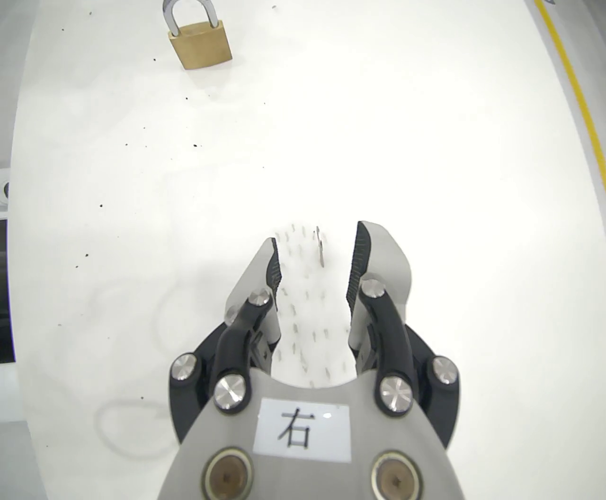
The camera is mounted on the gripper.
In camera coordinates, the key seen at (x=320, y=246) has a depth of 0.184 metres.
Subtracting the depth of point (x=132, y=227) from that of point (x=447, y=141) gives 0.034 metres.
Measured from the camera, the lock seen at (x=201, y=45) is 0.182 metres away.
Point (x=134, y=146) is at a depth of 0.187 metres.
Looking through the camera, point (x=217, y=286) is about 0.174 metres away.
In this image, the depth of point (x=300, y=231) is roughly 0.185 metres.
